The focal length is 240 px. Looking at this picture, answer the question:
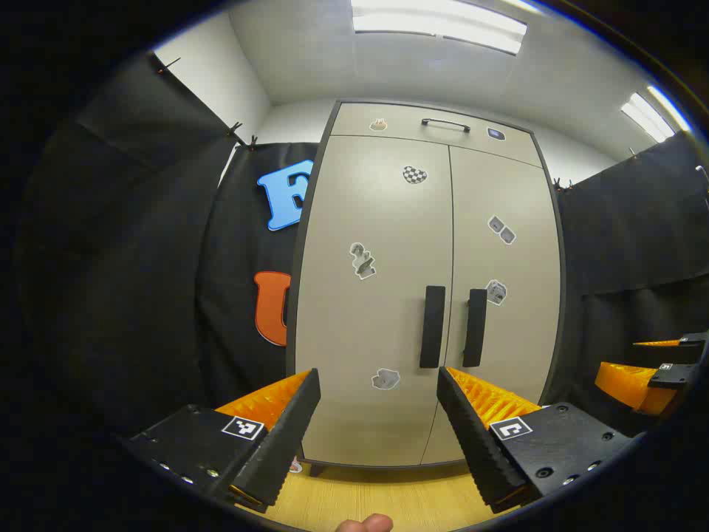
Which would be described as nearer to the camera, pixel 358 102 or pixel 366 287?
pixel 366 287

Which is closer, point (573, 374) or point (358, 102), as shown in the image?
point (358, 102)

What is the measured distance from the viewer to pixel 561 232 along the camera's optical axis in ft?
1.082

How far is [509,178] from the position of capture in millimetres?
369

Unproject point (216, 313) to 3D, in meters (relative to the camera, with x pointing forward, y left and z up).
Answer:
(0.737, 0.504, -0.189)

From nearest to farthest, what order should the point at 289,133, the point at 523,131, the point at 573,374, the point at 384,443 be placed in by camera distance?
the point at 384,443, the point at 523,131, the point at 573,374, the point at 289,133

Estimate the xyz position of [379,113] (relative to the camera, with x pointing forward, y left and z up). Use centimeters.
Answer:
(42.4, -4.1, 38.8)

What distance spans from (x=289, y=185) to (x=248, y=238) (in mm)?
297

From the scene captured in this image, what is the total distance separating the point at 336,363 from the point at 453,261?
256 millimetres

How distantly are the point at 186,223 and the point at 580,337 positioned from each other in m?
1.698

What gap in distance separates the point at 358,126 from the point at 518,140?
0.393m

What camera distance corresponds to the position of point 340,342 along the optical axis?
0.337 meters

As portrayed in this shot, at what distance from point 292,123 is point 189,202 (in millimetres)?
1359

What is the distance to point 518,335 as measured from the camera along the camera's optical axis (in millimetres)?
314

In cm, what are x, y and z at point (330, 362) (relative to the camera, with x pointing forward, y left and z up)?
(33.2, 4.0, -16.6)

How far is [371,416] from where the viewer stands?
31.3 centimetres

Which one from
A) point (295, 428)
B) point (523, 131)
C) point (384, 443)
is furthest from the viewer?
point (523, 131)

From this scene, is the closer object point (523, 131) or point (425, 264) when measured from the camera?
point (425, 264)

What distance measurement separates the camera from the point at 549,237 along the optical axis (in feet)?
1.094

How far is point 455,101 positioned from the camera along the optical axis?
1.446 m

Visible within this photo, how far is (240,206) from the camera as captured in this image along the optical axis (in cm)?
84.2

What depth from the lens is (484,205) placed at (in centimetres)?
35.9

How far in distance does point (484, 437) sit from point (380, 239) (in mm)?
328
